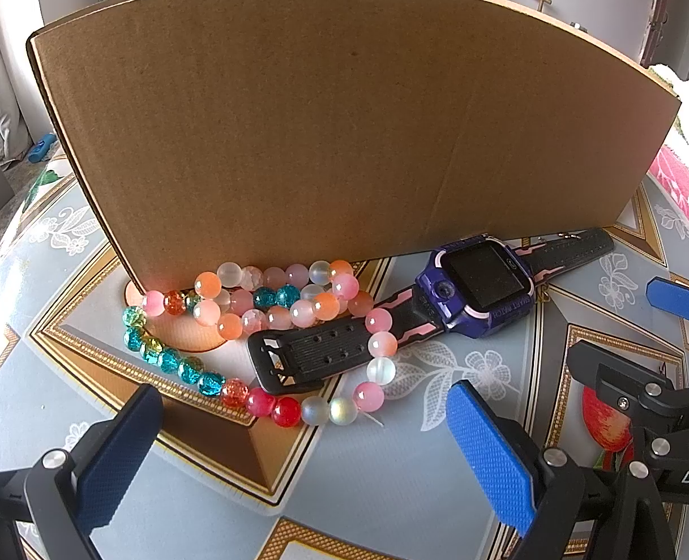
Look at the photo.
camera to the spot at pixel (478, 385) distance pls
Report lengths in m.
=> 0.135 m
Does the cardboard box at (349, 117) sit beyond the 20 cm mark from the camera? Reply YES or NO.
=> NO
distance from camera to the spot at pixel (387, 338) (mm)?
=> 128 mm
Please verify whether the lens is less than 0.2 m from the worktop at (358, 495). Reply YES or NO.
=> YES
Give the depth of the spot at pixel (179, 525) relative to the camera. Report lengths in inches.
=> 3.6 in
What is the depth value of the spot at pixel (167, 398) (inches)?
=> 4.7 in
